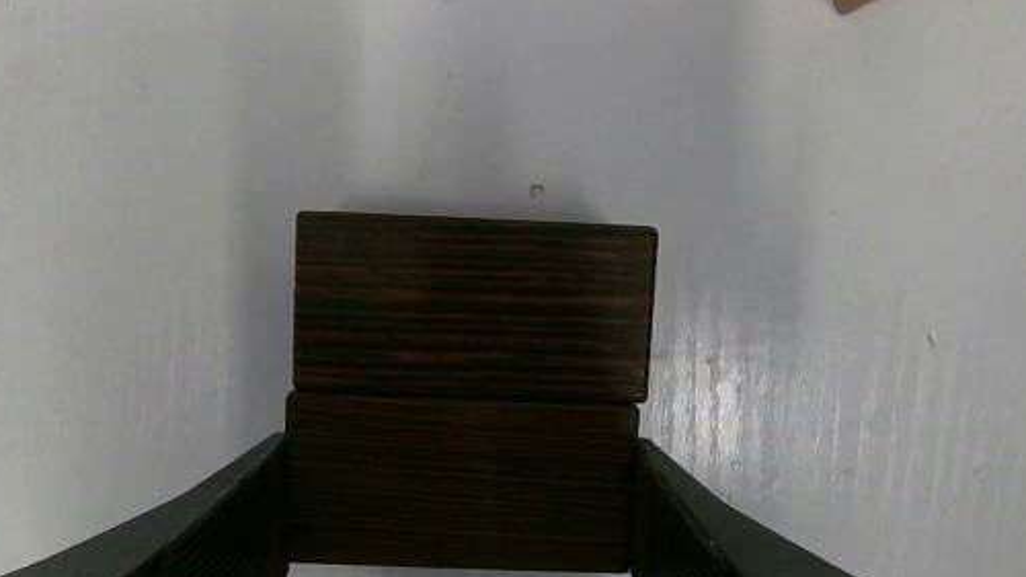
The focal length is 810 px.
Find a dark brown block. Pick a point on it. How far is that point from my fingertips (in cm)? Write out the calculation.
Where the fingertips would meet: at (461, 456), depth ≈ 14.9 cm
Dark brown block: at (470, 309), depth ≈ 13.4 cm
Forward = object depth − fingertip depth = 13.4 − 14.9 = -1.5 cm
Right of the fingertips ≈ 0.2 cm
Down from the fingertips ≈ -2.6 cm
Total distance = √(forward² + right² + down²) = √((-1.5)² + 0.2² + (-2.6)²) = 3.0 cm
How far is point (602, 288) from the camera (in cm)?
13.4
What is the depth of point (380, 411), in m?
0.134
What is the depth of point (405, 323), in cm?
13.4
